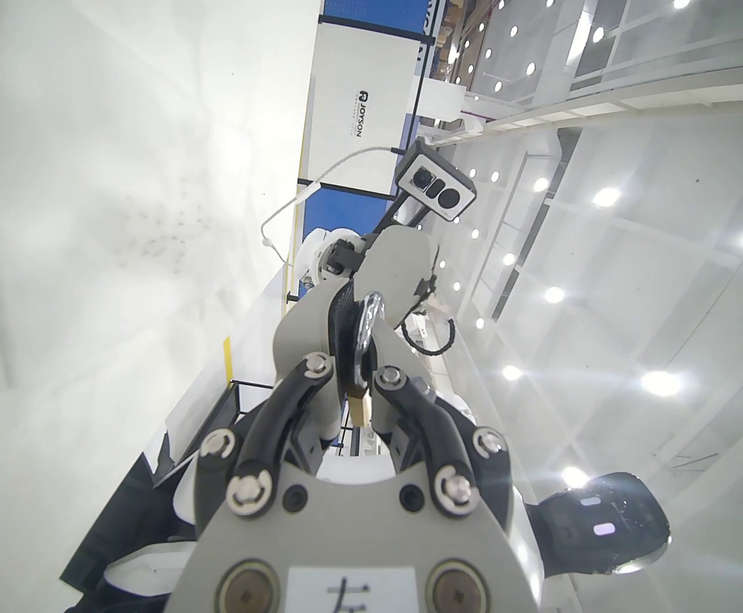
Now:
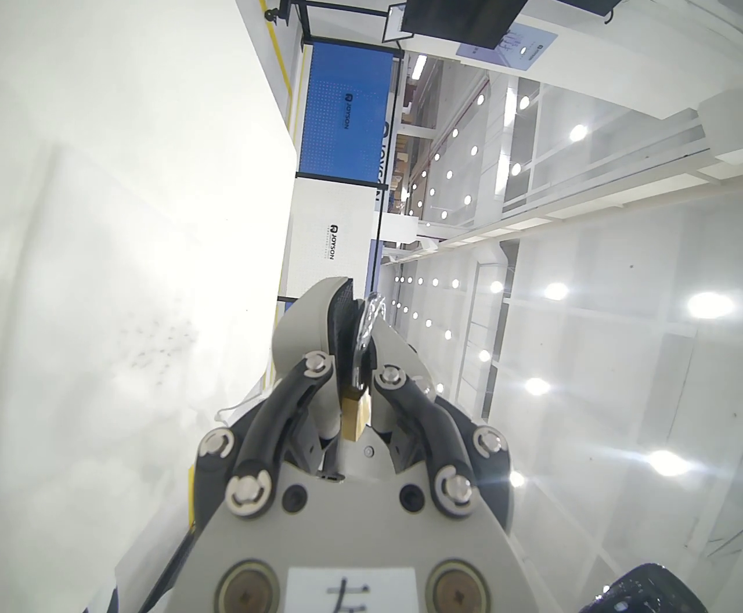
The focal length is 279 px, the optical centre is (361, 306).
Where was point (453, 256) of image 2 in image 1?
[499, 142]
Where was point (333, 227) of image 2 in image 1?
[362, 95]
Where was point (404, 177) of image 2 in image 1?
[455, 29]
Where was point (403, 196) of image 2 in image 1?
[451, 56]
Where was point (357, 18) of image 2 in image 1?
out of view
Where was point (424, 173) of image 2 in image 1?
[481, 26]
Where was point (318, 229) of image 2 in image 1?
[345, 95]
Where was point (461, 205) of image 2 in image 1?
[521, 75]
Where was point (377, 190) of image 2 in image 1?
[420, 46]
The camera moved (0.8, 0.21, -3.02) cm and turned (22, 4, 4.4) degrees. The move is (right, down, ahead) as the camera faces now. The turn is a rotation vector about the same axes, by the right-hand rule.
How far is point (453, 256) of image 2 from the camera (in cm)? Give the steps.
Match in image 1: (499, 142)
Lens distortion: small
With the camera's turn undone = (499, 142) rotated by (-22, -4, -4.4) degrees = (452, 260)
Shift in y = 260 - 256 = 4 px, too small to triangulate
Depth by eye ≈ 620.4 cm
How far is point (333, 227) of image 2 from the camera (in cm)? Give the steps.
Match in image 1: (362, 95)
Lens distortion: small
With the camera's turn undone = (362, 95) rotated by (-22, -4, -4.4) degrees = (334, 231)
Shift in y = 231 - 227 = 4 px, too small to triangulate
Depth by eye ≈ 304.8 cm
